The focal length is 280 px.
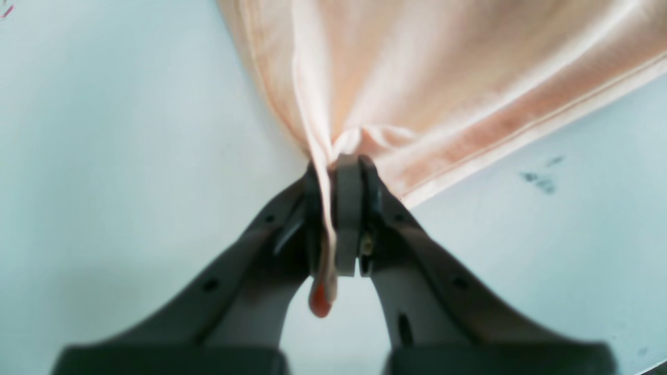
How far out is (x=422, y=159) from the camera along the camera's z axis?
12.7 cm

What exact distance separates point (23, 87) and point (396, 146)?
289 mm

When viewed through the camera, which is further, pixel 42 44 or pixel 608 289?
pixel 42 44

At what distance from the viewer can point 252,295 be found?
6.5 cm

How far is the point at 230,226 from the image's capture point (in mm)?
162

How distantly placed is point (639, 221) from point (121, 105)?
0.286 m

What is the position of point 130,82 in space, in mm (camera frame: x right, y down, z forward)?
(-138, -72, 186)

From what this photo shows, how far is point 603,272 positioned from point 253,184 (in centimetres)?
16.7

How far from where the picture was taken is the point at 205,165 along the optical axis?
6.59 inches

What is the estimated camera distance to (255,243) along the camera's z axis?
75 mm

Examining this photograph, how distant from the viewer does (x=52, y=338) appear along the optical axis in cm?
20.0

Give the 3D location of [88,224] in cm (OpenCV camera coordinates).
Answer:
(-17.3, 2.4, 19.3)

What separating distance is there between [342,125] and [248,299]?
0.276ft

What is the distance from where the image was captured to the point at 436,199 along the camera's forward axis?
12.9 cm

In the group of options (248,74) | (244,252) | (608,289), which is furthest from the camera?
(248,74)

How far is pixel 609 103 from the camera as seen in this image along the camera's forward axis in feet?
0.366

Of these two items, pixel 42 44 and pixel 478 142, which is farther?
pixel 42 44

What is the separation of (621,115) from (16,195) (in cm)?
37.5

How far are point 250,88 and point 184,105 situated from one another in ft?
0.156

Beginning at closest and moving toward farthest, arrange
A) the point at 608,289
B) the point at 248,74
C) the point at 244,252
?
the point at 244,252 < the point at 608,289 < the point at 248,74

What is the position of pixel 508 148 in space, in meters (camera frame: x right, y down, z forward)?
(0.072, -0.018, 0.120)

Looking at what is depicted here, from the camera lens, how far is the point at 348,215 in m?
0.092
